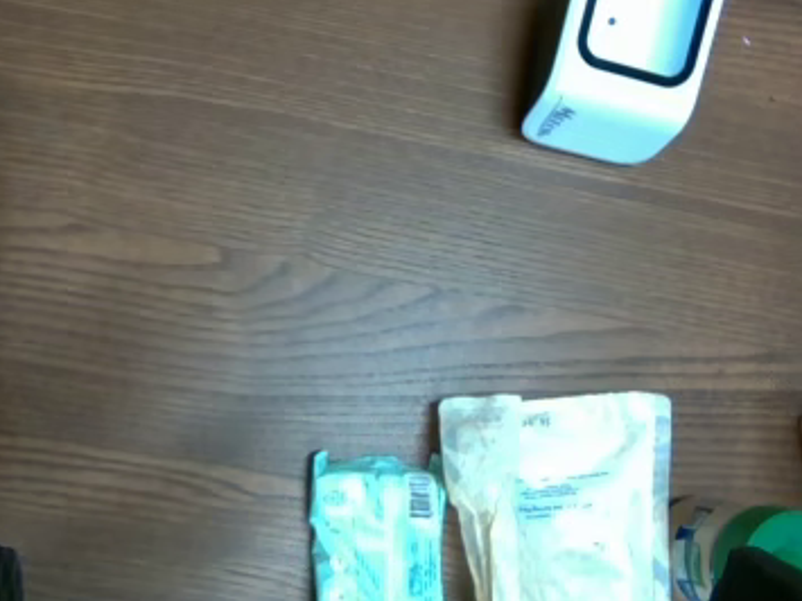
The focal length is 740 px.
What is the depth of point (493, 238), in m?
0.46
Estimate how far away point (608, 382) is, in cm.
45.9
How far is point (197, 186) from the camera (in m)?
0.43
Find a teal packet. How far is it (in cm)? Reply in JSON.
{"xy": [380, 498], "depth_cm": 40.3}
